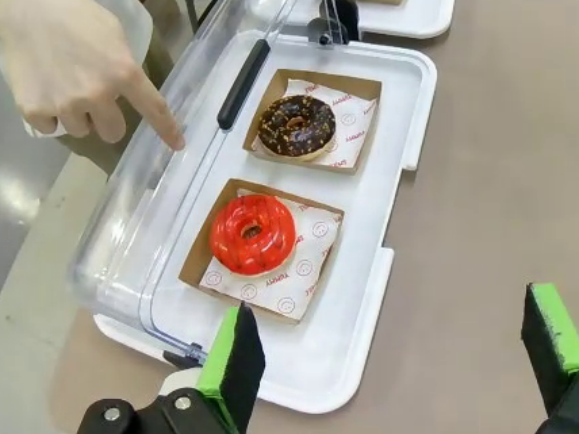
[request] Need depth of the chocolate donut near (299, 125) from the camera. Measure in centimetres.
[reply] Around 57.8 centimetres.
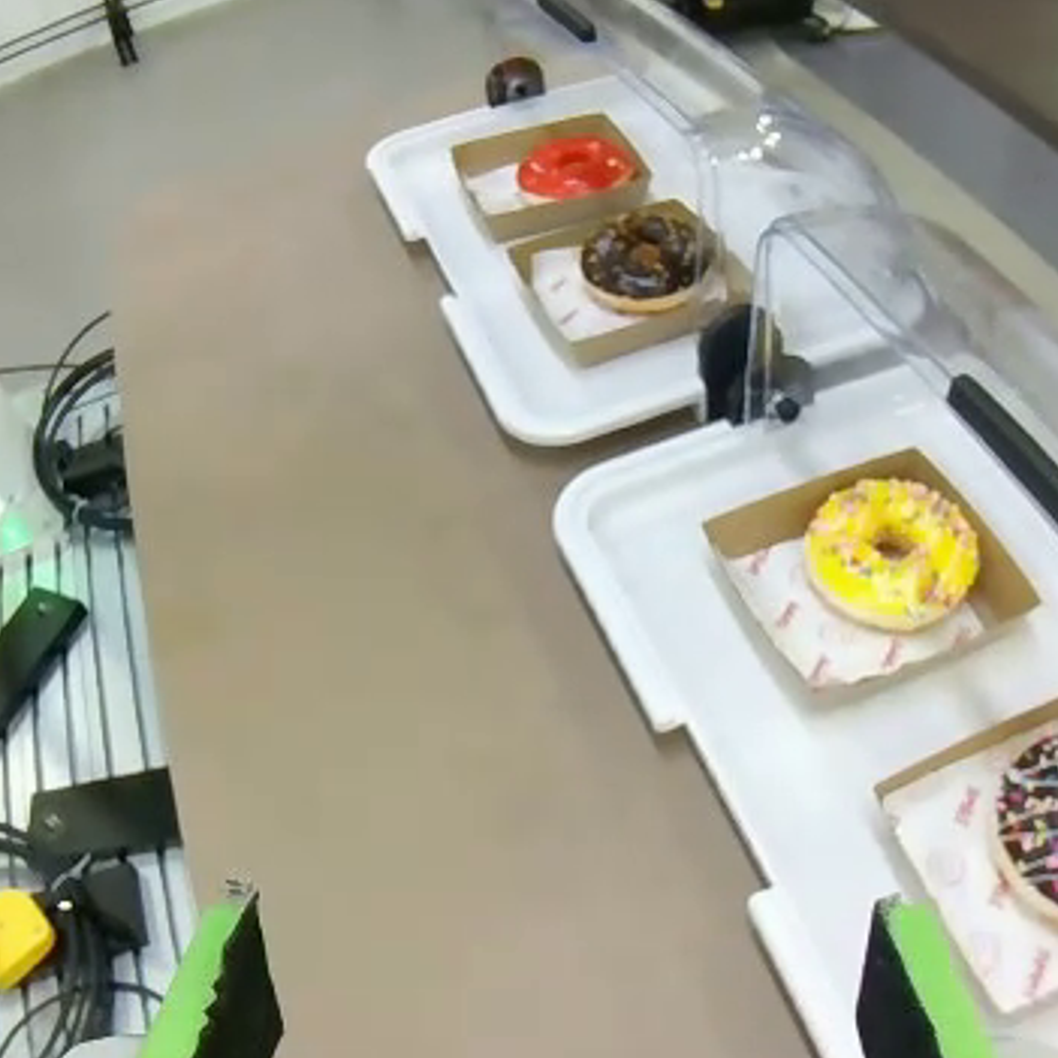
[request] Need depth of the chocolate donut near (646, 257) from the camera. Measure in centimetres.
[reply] Around 75.5 centimetres.
